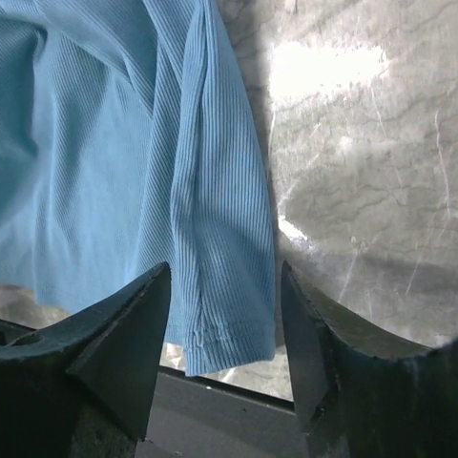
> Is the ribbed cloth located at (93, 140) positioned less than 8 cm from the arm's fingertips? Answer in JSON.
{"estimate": false}
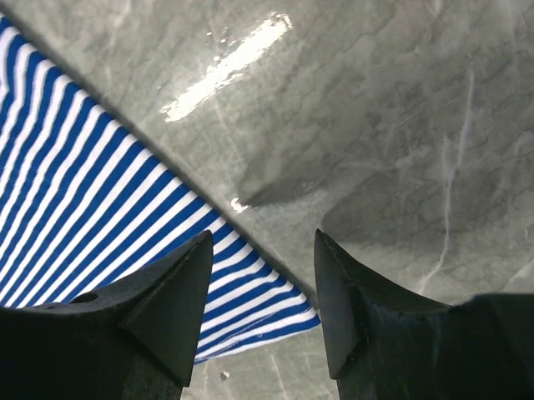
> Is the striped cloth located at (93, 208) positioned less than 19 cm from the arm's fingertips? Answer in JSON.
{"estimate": true}
